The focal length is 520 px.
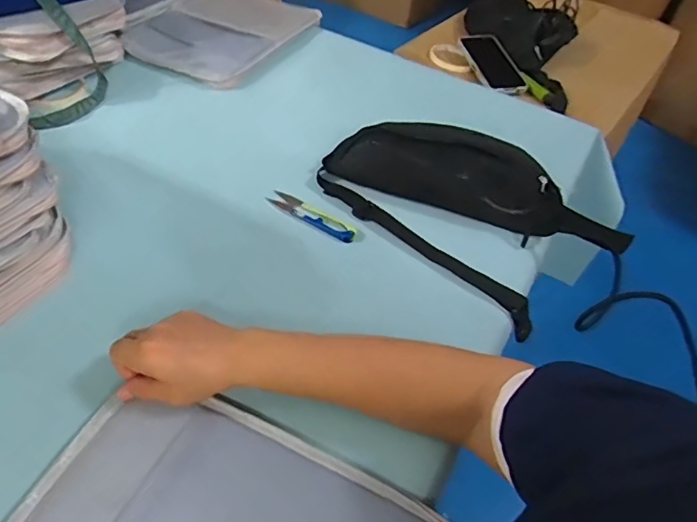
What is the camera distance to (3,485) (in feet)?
1.254

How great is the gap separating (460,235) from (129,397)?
0.390 metres

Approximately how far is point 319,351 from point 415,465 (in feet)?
0.397

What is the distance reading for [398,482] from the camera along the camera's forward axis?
0.410 meters

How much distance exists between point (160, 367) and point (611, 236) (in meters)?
0.466

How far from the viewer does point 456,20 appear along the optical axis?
3.313ft

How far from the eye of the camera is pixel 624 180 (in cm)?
160.3

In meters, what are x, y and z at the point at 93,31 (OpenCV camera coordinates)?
(-0.368, -0.332, 0.748)

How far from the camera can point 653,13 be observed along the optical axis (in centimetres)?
217.4

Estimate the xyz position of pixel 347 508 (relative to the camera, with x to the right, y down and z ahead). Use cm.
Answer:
(-0.1, 18.2, 38.4)

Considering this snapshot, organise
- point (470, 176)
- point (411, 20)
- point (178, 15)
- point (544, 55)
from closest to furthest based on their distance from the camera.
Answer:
point (470, 176) < point (178, 15) < point (544, 55) < point (411, 20)

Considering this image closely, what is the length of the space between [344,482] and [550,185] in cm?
39.0

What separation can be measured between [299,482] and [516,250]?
354mm

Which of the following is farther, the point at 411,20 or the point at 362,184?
the point at 411,20

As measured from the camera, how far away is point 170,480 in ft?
1.244

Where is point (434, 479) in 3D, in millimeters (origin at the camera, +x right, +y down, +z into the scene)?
(67, 170, 407)

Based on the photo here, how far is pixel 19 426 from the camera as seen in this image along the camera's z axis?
1.355ft

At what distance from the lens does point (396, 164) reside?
62.8 centimetres

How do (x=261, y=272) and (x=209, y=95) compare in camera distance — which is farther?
(x=209, y=95)

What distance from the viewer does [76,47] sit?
0.678m

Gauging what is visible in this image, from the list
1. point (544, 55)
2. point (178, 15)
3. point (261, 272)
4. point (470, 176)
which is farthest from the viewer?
point (544, 55)

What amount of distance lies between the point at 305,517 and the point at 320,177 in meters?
0.401
